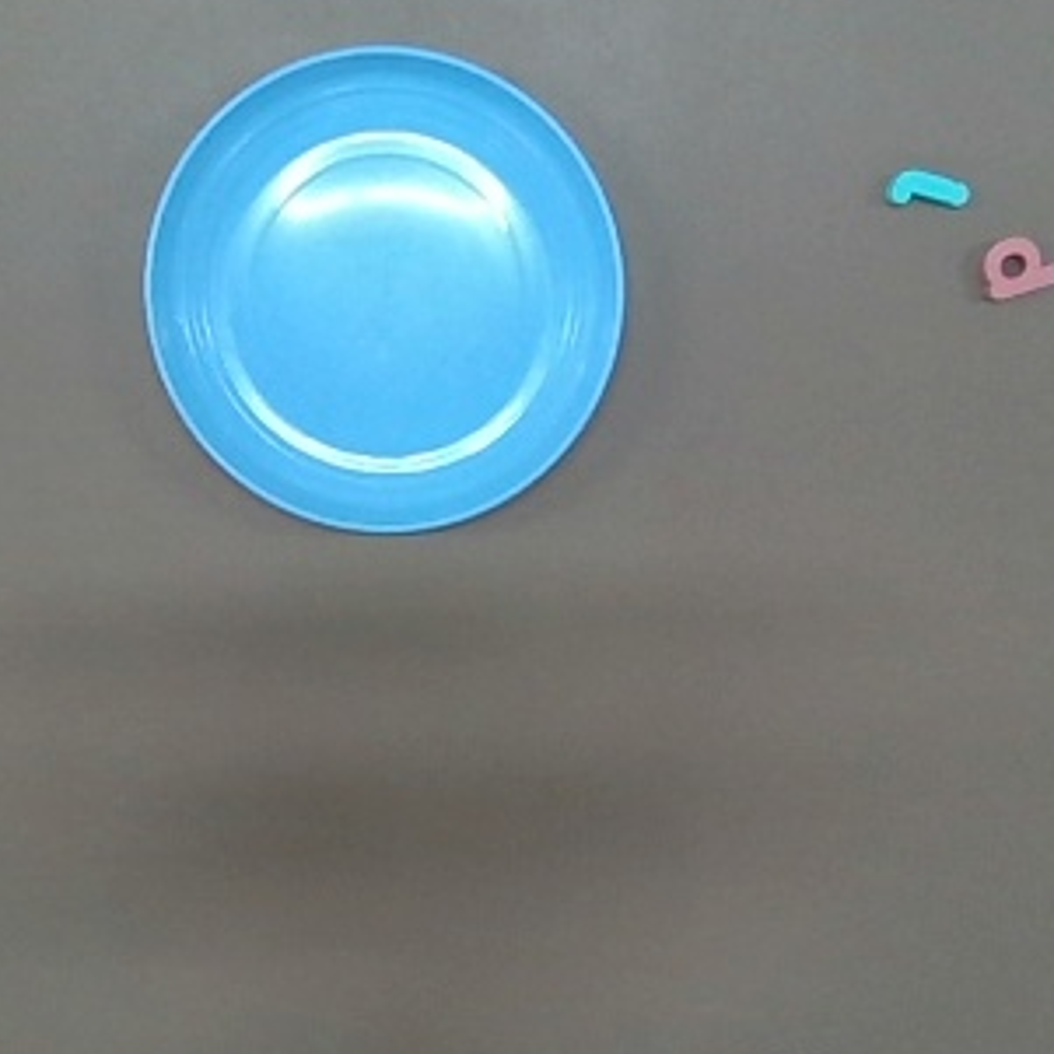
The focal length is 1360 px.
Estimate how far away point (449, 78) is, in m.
0.55
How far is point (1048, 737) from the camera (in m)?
0.63
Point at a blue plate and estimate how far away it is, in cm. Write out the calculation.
Position in the image: (383, 267)
Edge pixels: (385, 47), (385, 530)
Span in pixels = 530 - 47 = 483 px
Physical span ≈ 19.8 cm
Depth = focal length × physical span / span in pixels = 1360 × 19.8 / 483 = 55.8 cm
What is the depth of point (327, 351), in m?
0.58
